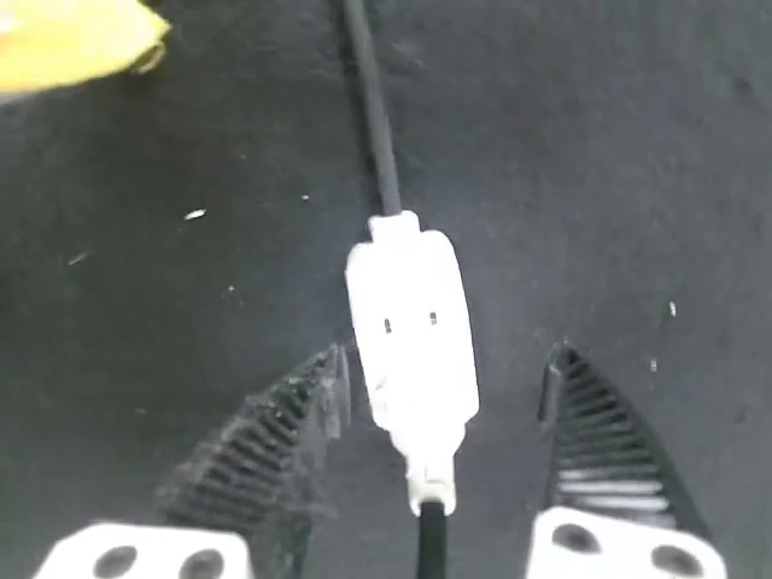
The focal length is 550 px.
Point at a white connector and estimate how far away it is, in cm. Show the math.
Pixel: (403, 276)
Endpoints: (364, 373), (473, 354)
Apparent size = sqrt((473 - 364)^2 + (373 - 354)^2) = 111 px
Physical size ≈ 2.9 cm
Distance = focal length * physical size / apparent size = 550 * 2.9 / 111 = 14.4 cm
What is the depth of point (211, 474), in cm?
8.9
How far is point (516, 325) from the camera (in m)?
0.165
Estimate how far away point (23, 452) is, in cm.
17.2
